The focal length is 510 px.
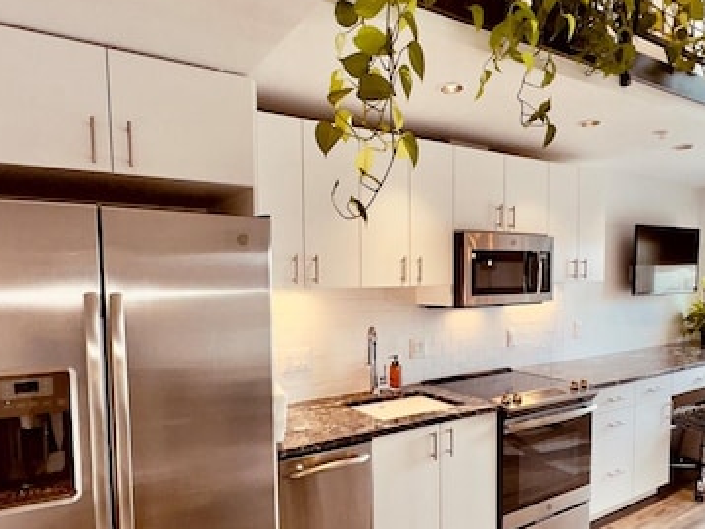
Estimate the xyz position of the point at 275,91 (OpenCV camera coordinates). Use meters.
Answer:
(-0.35, -0.76, 2.36)

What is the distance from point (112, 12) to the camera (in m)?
1.48

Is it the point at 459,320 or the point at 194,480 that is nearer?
the point at 194,480

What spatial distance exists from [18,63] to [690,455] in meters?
5.01

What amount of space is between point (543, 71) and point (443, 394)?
65.6 inches

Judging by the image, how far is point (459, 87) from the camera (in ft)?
7.58

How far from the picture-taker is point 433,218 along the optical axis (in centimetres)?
279

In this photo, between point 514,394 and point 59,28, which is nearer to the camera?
point 59,28

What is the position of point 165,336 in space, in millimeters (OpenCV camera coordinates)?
(-579, 228, 1545)

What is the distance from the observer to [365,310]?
9.58 feet

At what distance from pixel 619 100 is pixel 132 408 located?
8.15 feet

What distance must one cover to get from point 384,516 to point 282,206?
1.48m

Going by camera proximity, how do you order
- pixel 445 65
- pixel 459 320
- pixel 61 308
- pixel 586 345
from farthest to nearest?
pixel 586 345
pixel 459 320
pixel 445 65
pixel 61 308

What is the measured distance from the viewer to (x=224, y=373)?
5.38 ft

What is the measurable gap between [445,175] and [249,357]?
1635 millimetres

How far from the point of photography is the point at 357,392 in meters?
2.87

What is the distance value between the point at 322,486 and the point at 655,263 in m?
3.67

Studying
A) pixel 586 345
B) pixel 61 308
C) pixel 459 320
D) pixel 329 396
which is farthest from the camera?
pixel 586 345

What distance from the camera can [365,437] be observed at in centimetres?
217

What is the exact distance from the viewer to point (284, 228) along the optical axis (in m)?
2.31

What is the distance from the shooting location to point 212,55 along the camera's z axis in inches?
69.5

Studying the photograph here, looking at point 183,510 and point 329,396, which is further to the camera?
point 329,396

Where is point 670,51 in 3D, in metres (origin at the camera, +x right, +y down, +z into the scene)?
(1.35, -0.89, 2.29)
